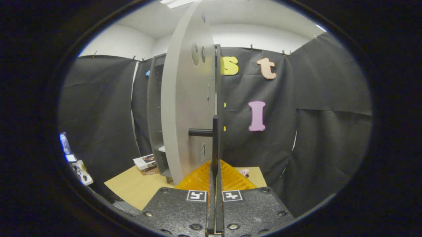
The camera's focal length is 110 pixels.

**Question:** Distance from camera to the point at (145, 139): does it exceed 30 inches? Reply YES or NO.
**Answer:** YES

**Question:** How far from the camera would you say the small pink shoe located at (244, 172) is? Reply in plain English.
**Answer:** The camera sees the small pink shoe located at (244, 172) at a depth of 30.8 inches.

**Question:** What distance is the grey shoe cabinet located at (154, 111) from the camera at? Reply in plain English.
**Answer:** The grey shoe cabinet located at (154, 111) lies at roughly 21.9 inches from the camera.

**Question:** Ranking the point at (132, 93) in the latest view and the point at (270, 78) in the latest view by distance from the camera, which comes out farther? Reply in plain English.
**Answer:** As for the point at (132, 93) in the latest view and the point at (270, 78) in the latest view, the farther away is the point at (132, 93) in the latest view.

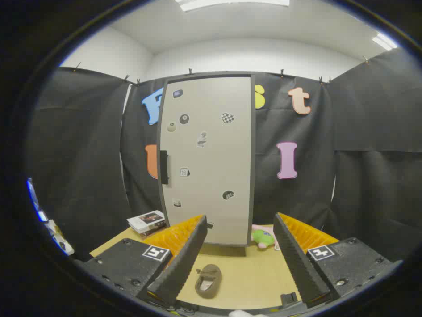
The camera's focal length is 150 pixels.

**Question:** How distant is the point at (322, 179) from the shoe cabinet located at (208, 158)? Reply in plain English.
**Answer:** The Euclidean distance from the shoe cabinet located at (208, 158) to the point at (322, 179) measures 40.0 inches.

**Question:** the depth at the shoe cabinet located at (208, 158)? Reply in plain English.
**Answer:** Relative to the camera, the shoe cabinet located at (208, 158) sits at a depth of 21.4 inches.

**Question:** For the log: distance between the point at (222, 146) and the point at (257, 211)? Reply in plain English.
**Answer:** As the crow flies, the point at (222, 146) to the point at (257, 211) is 32.7 inches.

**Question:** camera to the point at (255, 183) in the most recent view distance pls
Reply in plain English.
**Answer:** The point at (255, 183) in the most recent view has a depth from the camera of 41.7 inches.

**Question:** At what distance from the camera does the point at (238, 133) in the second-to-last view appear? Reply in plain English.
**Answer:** The depth at the point at (238, 133) in the second-to-last view is 40.2 inches.

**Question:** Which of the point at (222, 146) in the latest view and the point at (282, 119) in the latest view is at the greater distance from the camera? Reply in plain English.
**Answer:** Checking the point at (222, 146) in the latest view against the point at (282, 119) in the latest view, the farther from the camera turns out to be the point at (282, 119) in the latest view.

